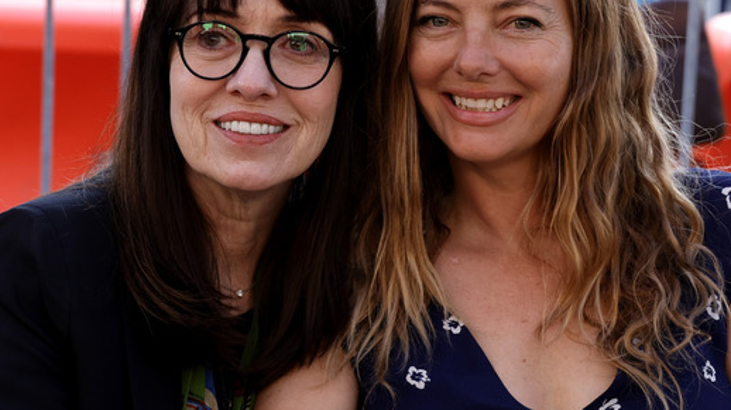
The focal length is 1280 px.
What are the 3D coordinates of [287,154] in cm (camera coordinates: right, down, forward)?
(-14, -9, 223)

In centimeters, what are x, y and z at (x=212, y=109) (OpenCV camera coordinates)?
(-26, -16, 220)

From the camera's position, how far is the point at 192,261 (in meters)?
2.21

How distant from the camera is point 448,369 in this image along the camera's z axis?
7.47ft

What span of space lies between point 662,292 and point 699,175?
29cm

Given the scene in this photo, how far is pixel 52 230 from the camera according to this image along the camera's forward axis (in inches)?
82.3

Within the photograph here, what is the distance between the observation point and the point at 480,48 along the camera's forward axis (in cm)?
226

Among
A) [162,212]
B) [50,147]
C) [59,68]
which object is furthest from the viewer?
[59,68]

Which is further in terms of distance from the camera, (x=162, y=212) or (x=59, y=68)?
(x=59, y=68)

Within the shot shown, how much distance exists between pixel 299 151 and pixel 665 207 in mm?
699

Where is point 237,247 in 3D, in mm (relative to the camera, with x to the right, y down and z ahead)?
(-233, 77, 2350)

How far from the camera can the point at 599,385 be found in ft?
7.36

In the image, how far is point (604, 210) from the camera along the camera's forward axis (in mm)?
2392

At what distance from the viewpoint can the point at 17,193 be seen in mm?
5232

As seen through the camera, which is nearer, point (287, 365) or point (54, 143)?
point (287, 365)

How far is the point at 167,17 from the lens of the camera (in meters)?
2.21

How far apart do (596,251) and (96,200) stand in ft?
2.98

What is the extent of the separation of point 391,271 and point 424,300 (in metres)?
0.08

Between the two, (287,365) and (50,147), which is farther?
(50,147)

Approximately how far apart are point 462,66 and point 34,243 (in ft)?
2.58

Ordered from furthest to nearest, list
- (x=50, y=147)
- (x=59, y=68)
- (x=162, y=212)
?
(x=59, y=68) > (x=50, y=147) > (x=162, y=212)

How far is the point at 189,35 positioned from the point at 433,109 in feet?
1.54

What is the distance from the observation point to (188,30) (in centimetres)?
218
